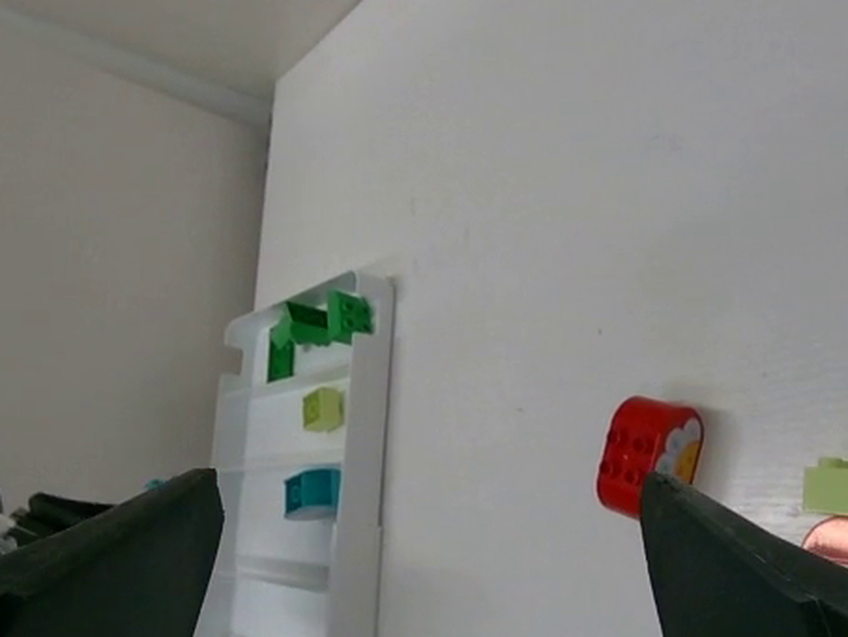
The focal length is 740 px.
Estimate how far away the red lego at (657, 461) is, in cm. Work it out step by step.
Actual size ~ 4.9 cm
Opposite edges: (602, 449), (696, 470)
Apparent size = sqrt((696 - 602)**2 + (470 - 449)**2) = 96 px
Depth = focal length * actual size / apparent size = 740 * 4.9 / 96 = 37.8 cm
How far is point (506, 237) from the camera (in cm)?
52.3
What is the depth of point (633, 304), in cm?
42.8
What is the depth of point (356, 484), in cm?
57.5
